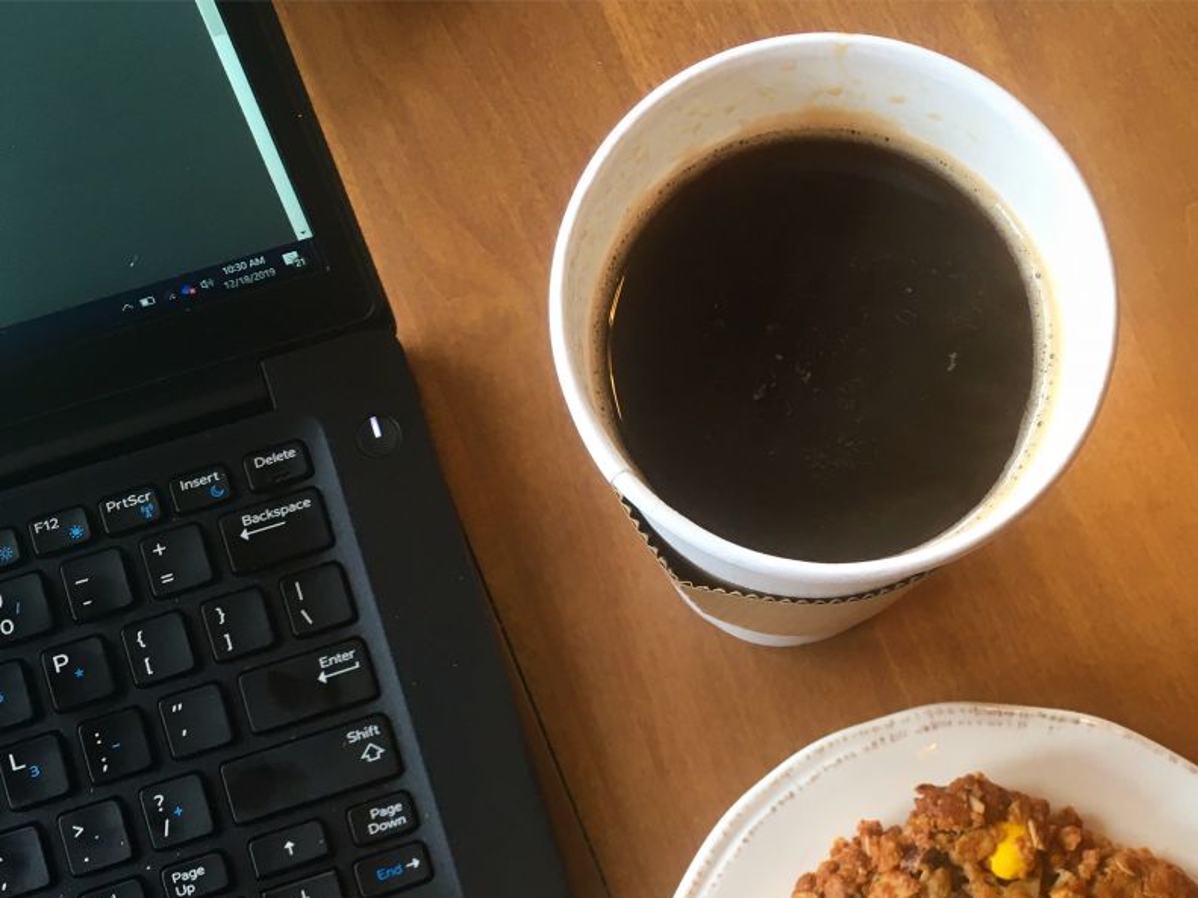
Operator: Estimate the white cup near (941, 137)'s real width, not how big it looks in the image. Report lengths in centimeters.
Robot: About 10.3 centimeters
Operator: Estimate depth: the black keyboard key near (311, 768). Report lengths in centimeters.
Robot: About 39.6 centimeters
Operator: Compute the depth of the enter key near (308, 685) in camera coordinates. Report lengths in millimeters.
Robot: About 397 millimeters
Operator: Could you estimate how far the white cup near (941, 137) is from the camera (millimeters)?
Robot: About 354 millimeters
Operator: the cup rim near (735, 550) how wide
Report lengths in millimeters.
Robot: About 97 millimeters
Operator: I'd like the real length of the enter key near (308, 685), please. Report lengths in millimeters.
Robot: About 28 millimeters
